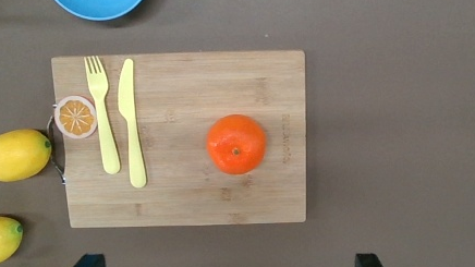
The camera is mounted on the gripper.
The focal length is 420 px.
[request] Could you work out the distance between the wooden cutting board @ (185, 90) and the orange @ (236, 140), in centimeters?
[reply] 10.3 centimeters
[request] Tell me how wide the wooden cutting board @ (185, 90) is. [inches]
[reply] 12.8 inches
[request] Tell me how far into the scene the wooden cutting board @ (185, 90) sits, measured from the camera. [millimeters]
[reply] 556 millimeters
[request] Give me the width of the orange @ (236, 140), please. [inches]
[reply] 2.8 inches
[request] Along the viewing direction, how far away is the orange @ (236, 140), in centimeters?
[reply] 51.0 centimeters
